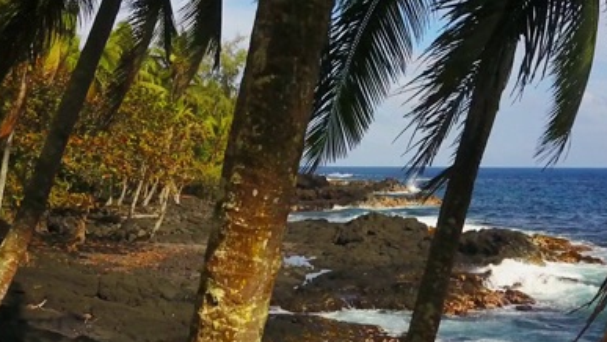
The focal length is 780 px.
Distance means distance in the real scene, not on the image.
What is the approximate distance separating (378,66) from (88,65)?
2424 millimetres

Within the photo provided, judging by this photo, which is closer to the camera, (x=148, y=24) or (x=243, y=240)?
(x=243, y=240)

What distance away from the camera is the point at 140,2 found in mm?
7671

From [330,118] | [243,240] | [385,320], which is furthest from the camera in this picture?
[385,320]

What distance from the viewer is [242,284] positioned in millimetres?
2570

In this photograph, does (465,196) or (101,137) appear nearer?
(465,196)

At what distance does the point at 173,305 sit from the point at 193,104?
1519 cm

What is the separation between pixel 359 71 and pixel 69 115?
2414 mm

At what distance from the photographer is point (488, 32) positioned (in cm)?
331

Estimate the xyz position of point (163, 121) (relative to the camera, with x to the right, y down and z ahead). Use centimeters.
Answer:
(-426, -151, 2387)

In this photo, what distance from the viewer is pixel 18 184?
19825mm

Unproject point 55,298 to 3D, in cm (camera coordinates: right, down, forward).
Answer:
(-490, 253, 1558)

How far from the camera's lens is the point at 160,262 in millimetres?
23835

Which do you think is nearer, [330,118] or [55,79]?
[330,118]

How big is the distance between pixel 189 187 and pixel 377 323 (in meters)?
36.6

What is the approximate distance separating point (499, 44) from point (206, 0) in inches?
200

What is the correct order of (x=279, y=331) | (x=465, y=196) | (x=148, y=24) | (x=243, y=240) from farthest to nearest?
(x=279, y=331) > (x=148, y=24) > (x=465, y=196) > (x=243, y=240)

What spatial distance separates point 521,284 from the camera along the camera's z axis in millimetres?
27218

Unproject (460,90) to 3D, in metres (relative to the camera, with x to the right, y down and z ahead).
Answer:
(0.86, -0.44, 4.24)

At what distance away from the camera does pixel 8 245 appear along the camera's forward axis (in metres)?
6.06

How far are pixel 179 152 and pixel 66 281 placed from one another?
884 cm

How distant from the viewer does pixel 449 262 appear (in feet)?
14.8

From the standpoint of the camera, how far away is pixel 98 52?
20.7 ft
